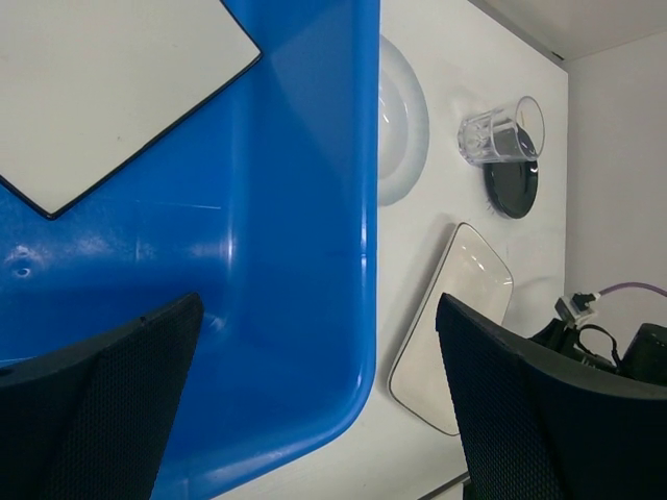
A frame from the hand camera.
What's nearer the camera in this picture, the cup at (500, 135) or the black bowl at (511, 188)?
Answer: cup
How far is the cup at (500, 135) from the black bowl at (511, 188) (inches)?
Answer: 6.0
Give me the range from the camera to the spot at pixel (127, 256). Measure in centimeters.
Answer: 30.6
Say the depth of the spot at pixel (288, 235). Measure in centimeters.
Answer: 31.8
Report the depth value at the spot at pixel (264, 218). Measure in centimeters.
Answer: 34.2
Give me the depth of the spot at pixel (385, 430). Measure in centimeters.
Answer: 49.1
